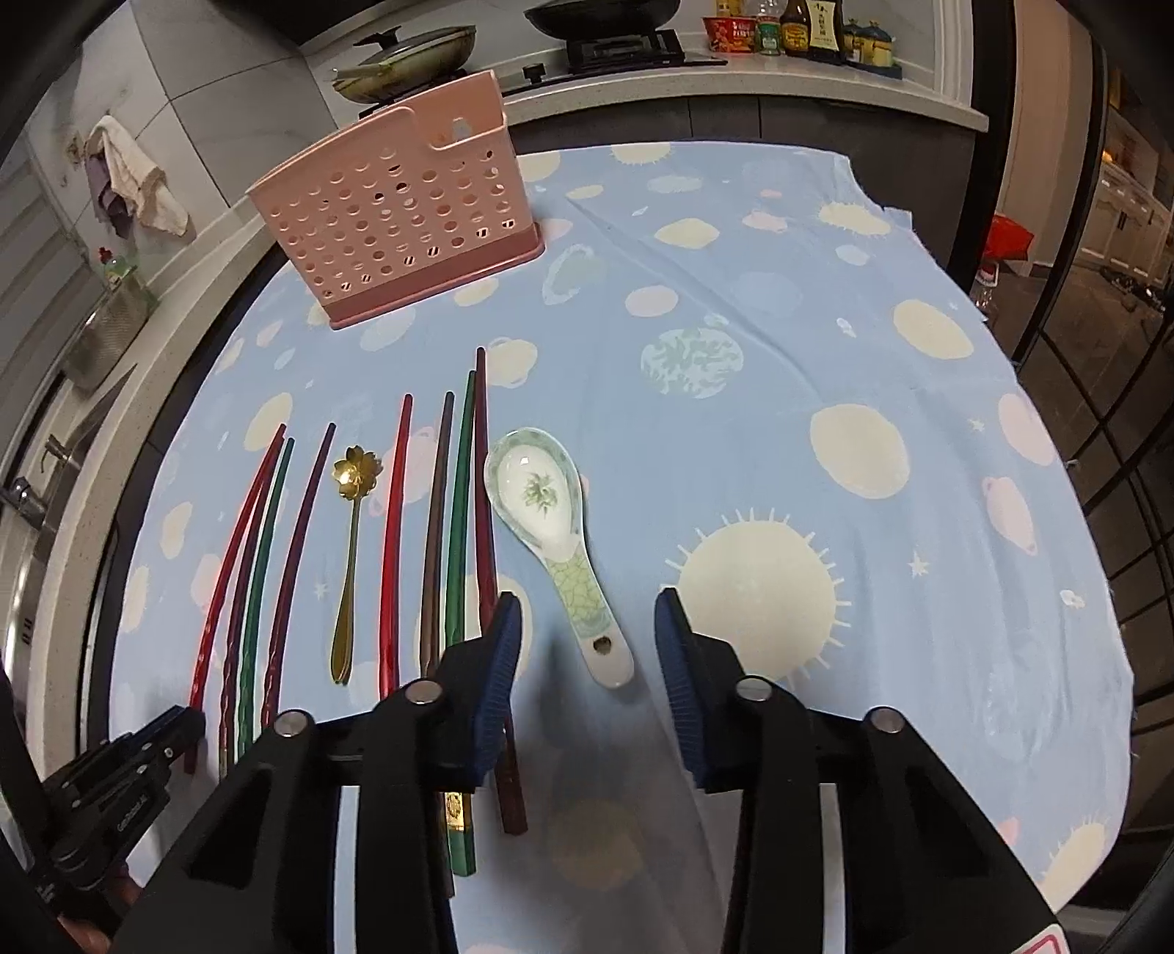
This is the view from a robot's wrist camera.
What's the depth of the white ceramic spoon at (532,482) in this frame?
18.3 cm
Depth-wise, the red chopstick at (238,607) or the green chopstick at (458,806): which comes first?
The green chopstick
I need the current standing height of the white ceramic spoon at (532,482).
2.1 cm
